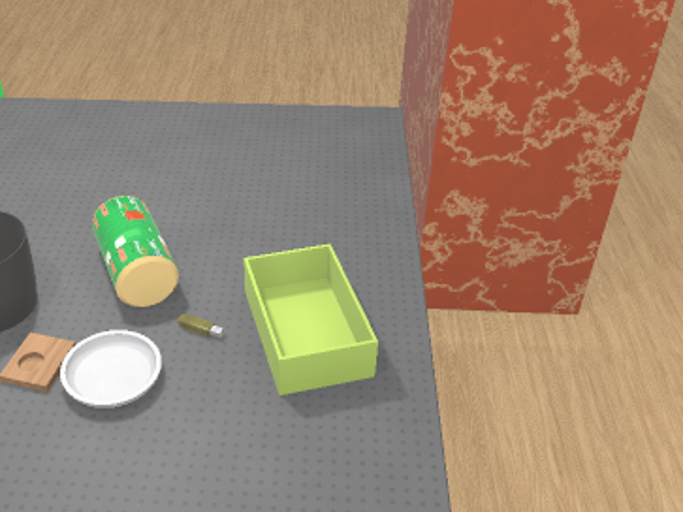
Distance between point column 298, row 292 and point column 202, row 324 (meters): 0.112
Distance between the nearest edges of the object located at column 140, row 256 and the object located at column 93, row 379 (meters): 0.038
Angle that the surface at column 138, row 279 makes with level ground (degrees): 89
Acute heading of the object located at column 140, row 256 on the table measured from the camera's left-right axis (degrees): 64
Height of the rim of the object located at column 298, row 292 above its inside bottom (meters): 0.044
